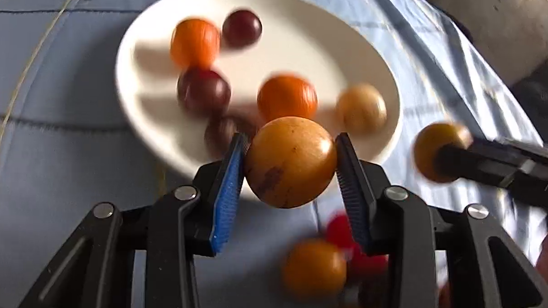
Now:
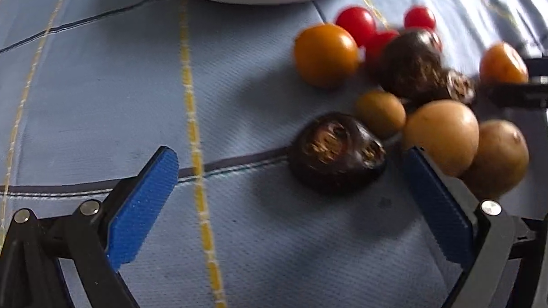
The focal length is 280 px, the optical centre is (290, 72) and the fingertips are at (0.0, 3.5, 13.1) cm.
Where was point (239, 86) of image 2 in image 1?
[220, 279]
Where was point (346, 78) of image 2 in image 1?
[328, 293]
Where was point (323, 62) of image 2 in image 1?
[312, 286]
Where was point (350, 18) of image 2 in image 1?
[343, 229]
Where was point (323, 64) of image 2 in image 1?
[311, 288]
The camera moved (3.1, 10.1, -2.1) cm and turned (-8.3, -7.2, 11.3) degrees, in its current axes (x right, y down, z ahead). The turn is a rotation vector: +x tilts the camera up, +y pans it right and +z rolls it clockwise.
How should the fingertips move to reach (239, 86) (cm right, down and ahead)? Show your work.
In image 1: (220, 279)
Lens distortion: too large to triangulate
Depth by eye: about 17.2 cm
Right of the camera = (x - centre x) * depth / focal length = (239 - 290) * 17.2 / 280 = -3.1 cm
Down from the camera = (y - centre y) * depth / focal length = (86 - 72) * 17.2 / 280 = 0.9 cm
From the fingertips = (right, down, depth) - fingertips = (-3.1, 0.9, 17.2) - (0.0, 3.5, 13.1) = (-3.1, -2.6, 4.1) cm
Would the fingertips close on that exact spot? no
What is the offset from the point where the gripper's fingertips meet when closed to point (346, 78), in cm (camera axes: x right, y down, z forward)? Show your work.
In image 1: (328, 293)
Lens distortion: too large to triangulate
Depth by eye: about 16.1 cm
Right of the camera = (x - centre x) * depth / focal length = (346 - 290) * 16.1 / 280 = 3.2 cm
Down from the camera = (y - centre y) * depth / focal length = (78 - 72) * 16.1 / 280 = 0.3 cm
From the fingertips = (right, down, depth) - fingertips = (3.2, 0.3, 16.1) - (0.0, 3.5, 13.1) = (3.2, -3.2, 3.0) cm
Would the fingertips close on that exact spot? no
